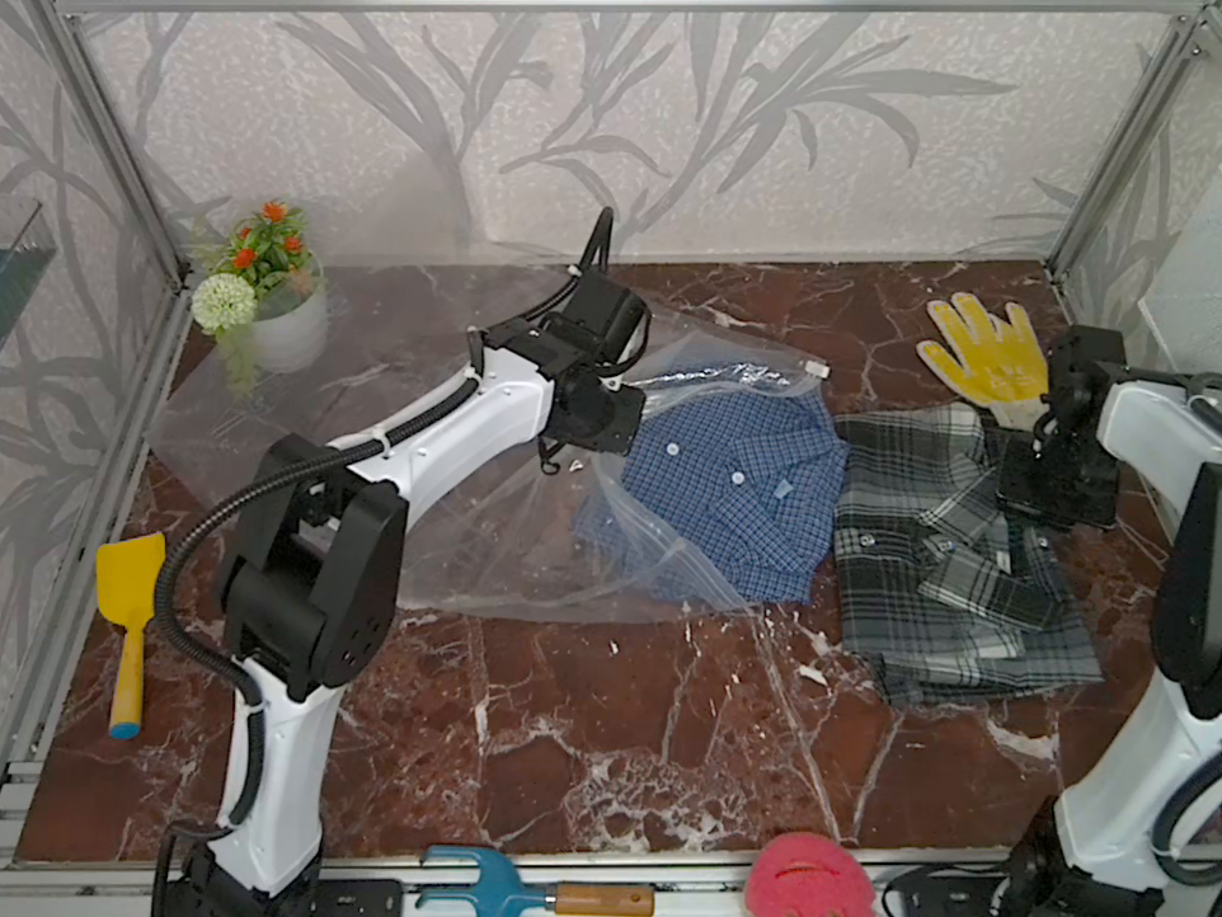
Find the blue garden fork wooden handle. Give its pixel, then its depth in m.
(504, 902), 0.745 m
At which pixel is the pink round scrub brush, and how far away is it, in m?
(811, 901), 0.733 m
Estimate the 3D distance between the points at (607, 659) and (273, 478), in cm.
49.7
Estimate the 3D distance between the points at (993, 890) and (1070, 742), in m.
0.161
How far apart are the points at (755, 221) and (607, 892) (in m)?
0.798
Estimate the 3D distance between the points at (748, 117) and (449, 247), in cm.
42.1
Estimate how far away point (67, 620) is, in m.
0.944
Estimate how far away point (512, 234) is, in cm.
123.5
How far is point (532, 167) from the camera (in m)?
1.158
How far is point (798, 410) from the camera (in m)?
1.034
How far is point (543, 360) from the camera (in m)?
0.688
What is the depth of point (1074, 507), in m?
0.852
